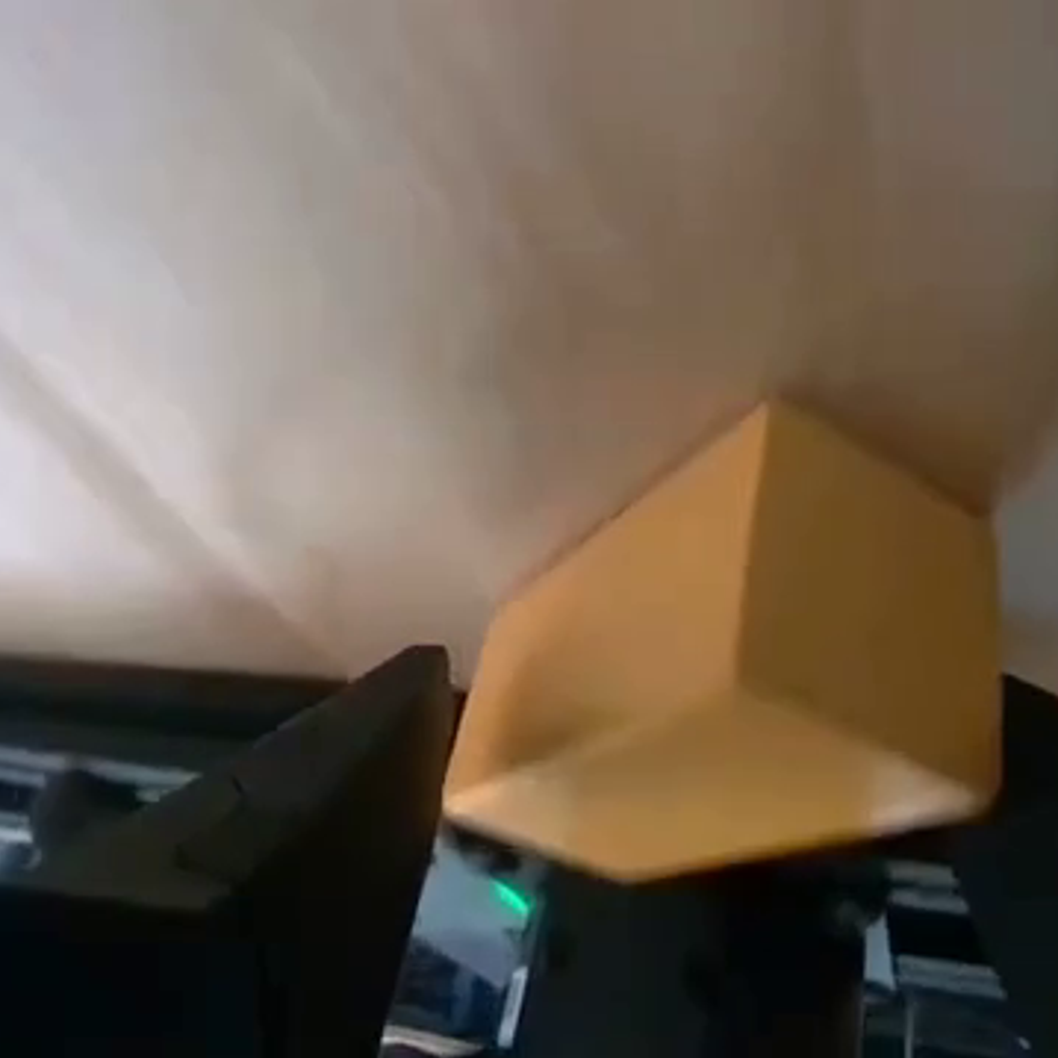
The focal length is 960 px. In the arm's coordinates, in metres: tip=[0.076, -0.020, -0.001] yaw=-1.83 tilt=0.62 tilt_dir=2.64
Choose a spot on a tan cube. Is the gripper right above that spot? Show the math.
Tan cube: pixel (738, 702)
Where the gripper would land: (695, 587)
Gap right in the image ≈ 0.004 m
Gap up in the image ≈ 0.031 m (measured parallel to the ground, though from here the point appears below the landing spot)
Image right, in the arm's axes = (cos(yaw), sin(yaw)) = (cos(-1.83), sin(-1.83)) = (-0.256, -0.967)
Image up, in the arm's axes = (-sin(yaw), cos(yaw)) = (0.967, -0.256)
Move = gap right · image right + gap up · image up = 0.004 · (-0.256, -0.967) + 0.031 · (0.967, -0.256) = (0.029, -0.012) m
New position = tip + move = (0.076, -0.020) + (0.029, -0.012) = (0.105, -0.032) m
Length of the move = √(0.029² + (-0.012)²) = 0.031 m
Lined up (within 0.02 m)? 0.031 ≥ 0.02, so no
